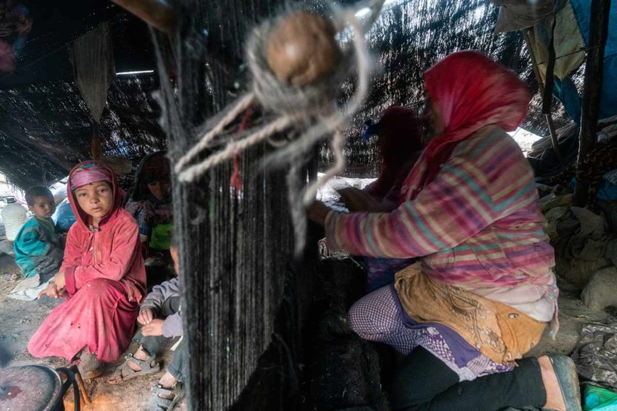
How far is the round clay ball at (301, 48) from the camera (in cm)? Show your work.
Opposite edges: (301, 10), (301, 87)
True size: about 11.8 cm
Size in the image = 87 - 10 = 77 px
Focal length: about 300 px
Distance from the camera = focal length * true size / size in the image = 300 * 11.8 / 77 = 46.0 cm
